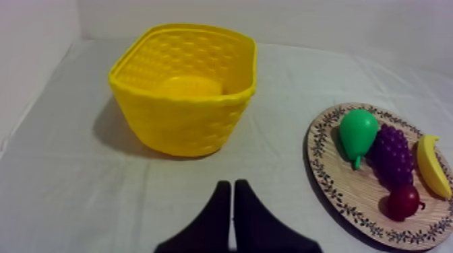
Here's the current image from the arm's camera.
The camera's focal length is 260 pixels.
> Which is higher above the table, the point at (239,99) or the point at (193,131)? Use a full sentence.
The one that's higher is the point at (239,99).
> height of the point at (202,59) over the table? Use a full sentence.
Measured up from the table, the point at (202,59) is at 44 mm.
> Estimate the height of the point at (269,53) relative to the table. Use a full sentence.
Relative to the table, the height of the point at (269,53) is 0 mm.
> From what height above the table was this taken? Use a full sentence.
The lens's height over the table is 288 mm.
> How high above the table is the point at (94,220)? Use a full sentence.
Measured up from the table, the point at (94,220) is at 0 mm.
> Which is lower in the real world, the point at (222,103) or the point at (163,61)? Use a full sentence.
Of the point at (222,103) and the point at (163,61), the point at (163,61) is lower.
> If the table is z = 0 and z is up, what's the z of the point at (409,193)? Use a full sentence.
Relative to the table, the height of the point at (409,193) is 47 mm.
